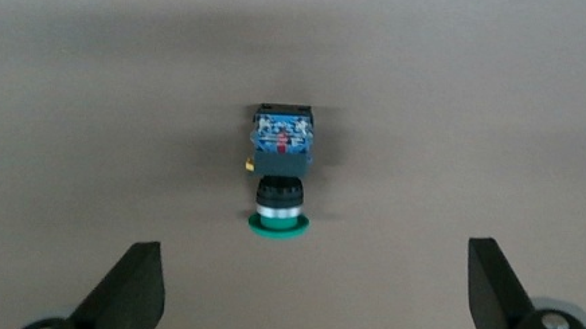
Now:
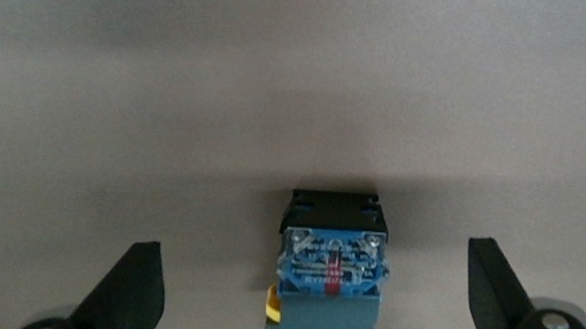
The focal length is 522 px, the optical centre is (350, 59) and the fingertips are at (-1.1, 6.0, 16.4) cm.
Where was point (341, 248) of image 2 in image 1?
[285, 125]
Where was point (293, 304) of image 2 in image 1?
[260, 159]
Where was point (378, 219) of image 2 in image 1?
[307, 112]
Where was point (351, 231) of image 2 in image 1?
[291, 116]
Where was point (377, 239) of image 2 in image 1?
[305, 121]
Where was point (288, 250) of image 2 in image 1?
[256, 127]
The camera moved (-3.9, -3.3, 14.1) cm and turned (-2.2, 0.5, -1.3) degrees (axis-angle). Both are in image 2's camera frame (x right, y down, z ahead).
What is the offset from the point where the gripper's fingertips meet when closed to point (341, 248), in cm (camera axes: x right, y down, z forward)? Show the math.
In image 1: (285, 125)
Lens distortion: small
With the camera's turn undone = (285, 125) rotated by (2.2, -0.5, 1.3) degrees = (279, 103)
Shift in y = 103 - 248 = -145 px
Pixels from centre = 103 - 59 = 44 px
Depth = (focal length * move down - pixels from centre * move ahead) / shift = (522 * (-3.3) - 44 * 14.1) / (-145) = (-1722.6 - 620.4) / (-145) = -2343 / (-145) = 16.2 cm
Right of the camera = (x - centre x) * depth / focal length = (341 - 350) * 16.2 / 522 = -0.3 cm
Down from the camera = (y - centre y) * depth / focal length = (248 - 59) * 16.2 / 522 = 5.9 cm
Offset = (right, down, depth) - fingertips = (-0.3, 5.9, 16.2) - (-1.1, 6.0, 16.4) = (0.8, -0.1, -0.2) cm
If I closed now, would that point be between the fingertips? yes
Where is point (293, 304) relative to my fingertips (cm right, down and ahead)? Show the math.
In image 1: (260, 159)
Lens distortion: small
With the camera's turn undone = (260, 159) rotated by (2.2, -0.5, 1.3) degrees = (254, 136)
Shift in y = 136 - 304 = -168 px
Pixels from centre = 136 - 59 = 77 px
Depth = (focal length * move down - pixels from centre * move ahead) / shift = (522 * (-3.3) - 77 * 14.1) / (-168) = (-1722.6 - 1085.7) / (-168) = -2808.3 / (-168) = 16.7 cm
Right of the camera = (x - centre x) * depth / focal length = (293 - 350) * 16.7 / 522 = -1.8 cm
Down from the camera = (y - centre y) * depth / focal length = (304 - 59) * 16.7 / 522 = 7.8 cm
Offset = (right, down, depth) - fingertips = (-1.8, 7.8, 16.7) - (-1.1, 6.0, 16.4) = (-0.7, 1.8, 0.3) cm
If I closed now, would that point be between the fingertips? no
